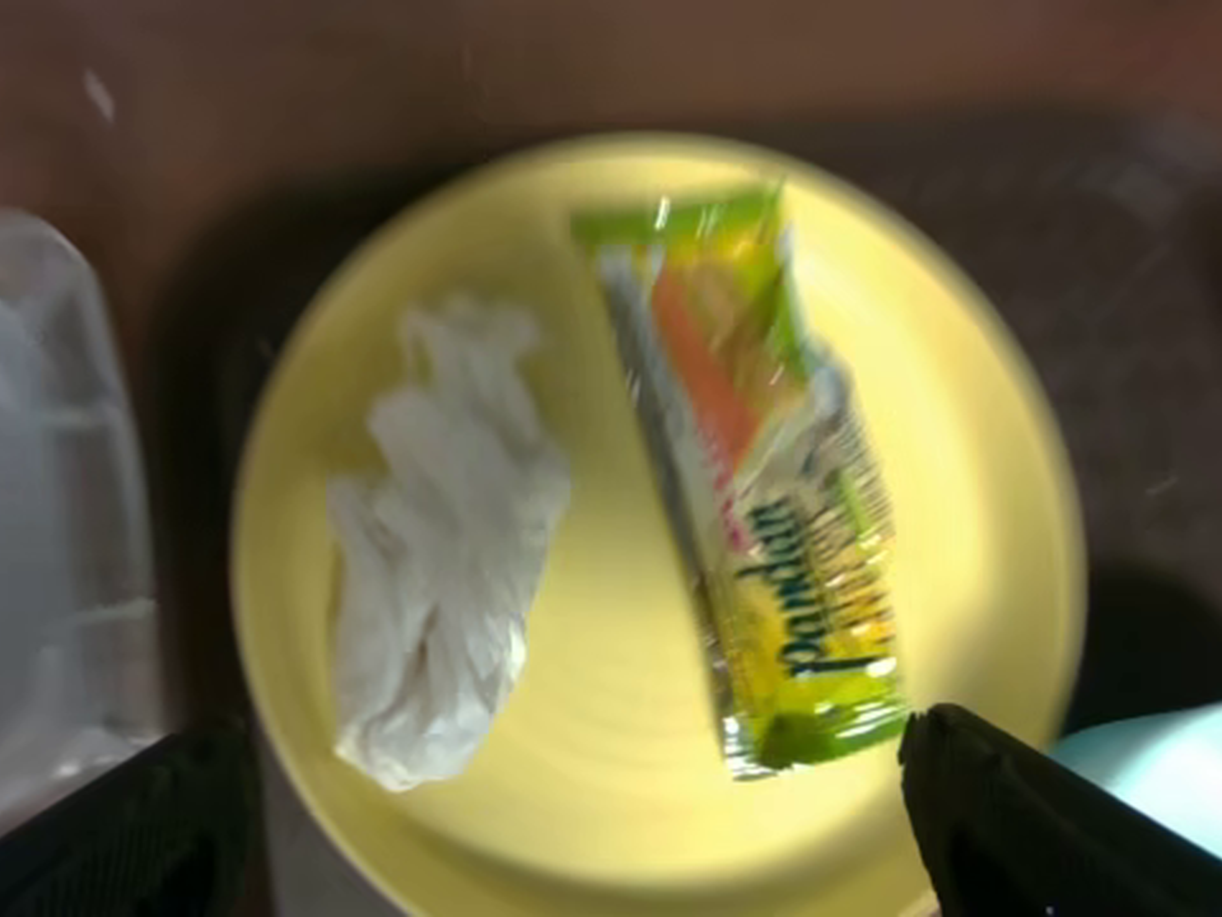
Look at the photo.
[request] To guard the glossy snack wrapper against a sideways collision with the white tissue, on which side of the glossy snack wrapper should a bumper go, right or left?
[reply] left
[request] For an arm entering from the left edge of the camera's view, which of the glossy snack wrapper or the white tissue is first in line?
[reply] the white tissue
